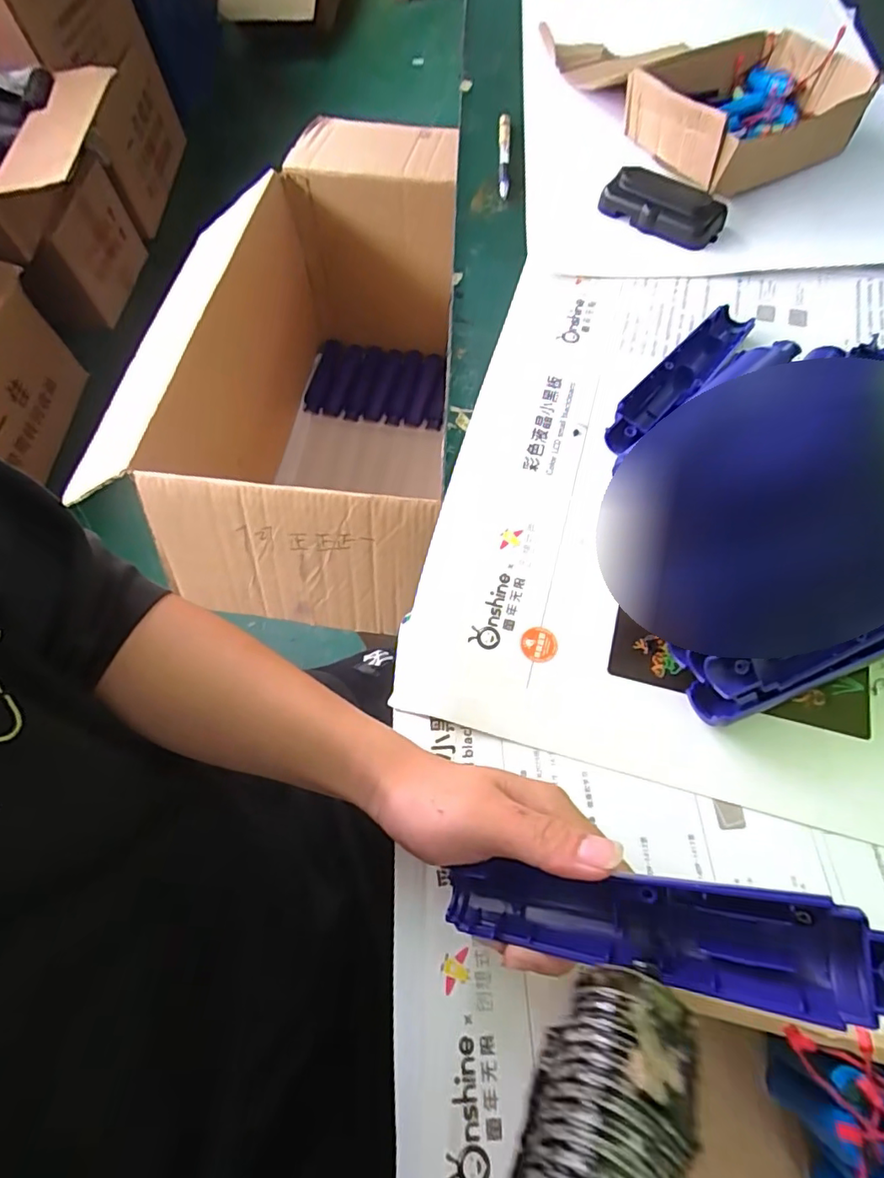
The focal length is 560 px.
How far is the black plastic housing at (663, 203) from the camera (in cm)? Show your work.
Edge pixels: (605, 185), (723, 229)
Physical span across the view ≈ 11.2 cm
Apparent span = √((723 − 605)² + (229 − 185)²) = 126 px
Distance from the camera = focal length × physical span ÷ apparent span = 560 × 11.2 ÷ 126 = 49.8 cm
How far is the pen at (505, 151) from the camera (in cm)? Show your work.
Edge pixels: (504, 113), (503, 201)
Physical span across the view ≈ 8.7 cm
Apparent span = √((504 − 503)² + (201 − 113)²) = 88 px
Distance from the camera = focal length × physical span ÷ apparent span = 560 × 8.7 ÷ 88 = 55.4 cm
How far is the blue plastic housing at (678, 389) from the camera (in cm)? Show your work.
Edge pixels: (613, 454), (752, 319)
Physical span across the view ≈ 14.5 cm
Apparent span = √((752 − 613)² + (454 − 319)²) = 194 px
Distance from the camera = focal length × physical span ÷ apparent span = 560 × 14.5 ÷ 194 = 41.9 cm
